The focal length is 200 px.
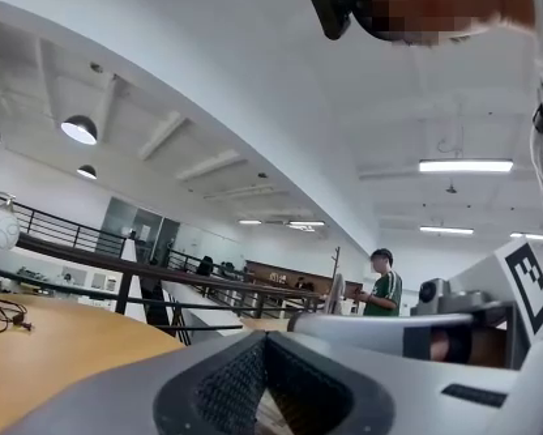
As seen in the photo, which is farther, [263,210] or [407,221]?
[263,210]

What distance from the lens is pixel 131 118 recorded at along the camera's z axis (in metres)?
3.602

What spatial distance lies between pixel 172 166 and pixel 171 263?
3.006m

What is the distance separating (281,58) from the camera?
1.984 meters

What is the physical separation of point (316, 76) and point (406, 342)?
2.895 m

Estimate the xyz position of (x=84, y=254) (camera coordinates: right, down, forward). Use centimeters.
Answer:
(-102.6, 17.7, 80.9)

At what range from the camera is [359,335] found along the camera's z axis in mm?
88

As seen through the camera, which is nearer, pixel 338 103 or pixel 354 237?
pixel 338 103

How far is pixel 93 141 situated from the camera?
6.364 feet

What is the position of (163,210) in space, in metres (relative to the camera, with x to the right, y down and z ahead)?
(-3.377, -0.256, 5.718)

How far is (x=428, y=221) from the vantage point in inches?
181.92

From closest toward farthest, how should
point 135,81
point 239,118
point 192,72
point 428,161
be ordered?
point 135,81
point 192,72
point 239,118
point 428,161

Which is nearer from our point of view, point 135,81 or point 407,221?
point 135,81

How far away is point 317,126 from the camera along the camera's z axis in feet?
8.621

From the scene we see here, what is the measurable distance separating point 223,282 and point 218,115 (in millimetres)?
1333

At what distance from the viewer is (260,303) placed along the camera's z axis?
1861mm

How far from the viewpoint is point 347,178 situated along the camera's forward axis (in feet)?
11.450

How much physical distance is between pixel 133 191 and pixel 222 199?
9.141 ft

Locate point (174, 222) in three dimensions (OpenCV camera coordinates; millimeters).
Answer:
(-3152, 129, 5977)

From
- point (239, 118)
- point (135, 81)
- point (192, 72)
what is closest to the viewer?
point (135, 81)

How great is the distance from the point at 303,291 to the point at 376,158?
2.663 meters

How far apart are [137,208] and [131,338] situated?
597.3cm

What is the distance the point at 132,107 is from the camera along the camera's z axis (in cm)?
329.6
